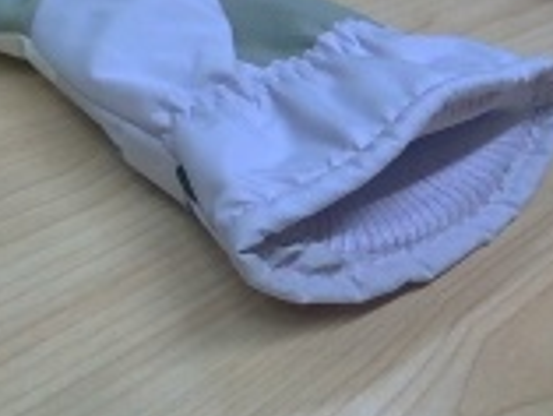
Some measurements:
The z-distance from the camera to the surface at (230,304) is 182 mm.
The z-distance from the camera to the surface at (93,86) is 209 mm.
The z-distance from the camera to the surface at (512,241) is 203 mm.
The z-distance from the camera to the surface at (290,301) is 184 mm.
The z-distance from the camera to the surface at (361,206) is 187 mm.
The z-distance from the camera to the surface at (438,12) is 320 mm.
